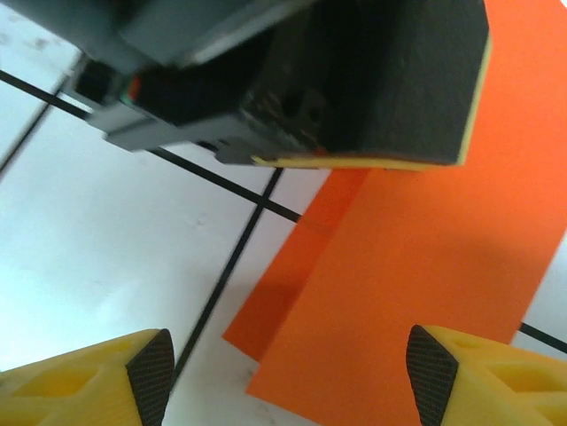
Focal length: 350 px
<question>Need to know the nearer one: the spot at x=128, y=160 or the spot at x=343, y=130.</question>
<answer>the spot at x=343, y=130</answer>
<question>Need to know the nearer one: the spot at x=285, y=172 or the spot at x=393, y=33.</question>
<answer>the spot at x=393, y=33</answer>
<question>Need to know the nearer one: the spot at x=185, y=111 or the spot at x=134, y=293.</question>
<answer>the spot at x=185, y=111</answer>
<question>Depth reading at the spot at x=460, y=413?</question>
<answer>67mm</answer>
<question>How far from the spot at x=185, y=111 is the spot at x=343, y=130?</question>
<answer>28mm</answer>
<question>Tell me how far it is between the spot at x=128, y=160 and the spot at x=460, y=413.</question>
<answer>139mm</answer>
